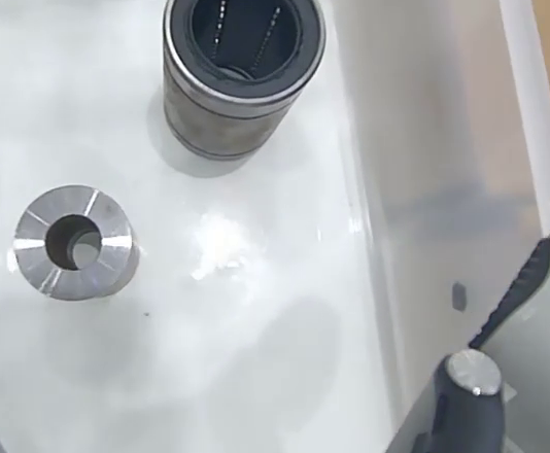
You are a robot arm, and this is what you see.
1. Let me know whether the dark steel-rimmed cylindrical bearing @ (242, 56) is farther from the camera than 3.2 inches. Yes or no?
Yes
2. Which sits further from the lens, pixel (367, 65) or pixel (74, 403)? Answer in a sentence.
From the camera's viewpoint, the farther of pixel (74, 403) and pixel (367, 65) is pixel (367, 65).
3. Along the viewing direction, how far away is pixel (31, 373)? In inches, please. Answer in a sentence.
Pixel (31, 373) lies at roughly 8 inches from the camera.
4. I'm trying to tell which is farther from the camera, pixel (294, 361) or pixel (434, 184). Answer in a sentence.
Between pixel (434, 184) and pixel (294, 361), the one that lies farther from the camera is pixel (294, 361).
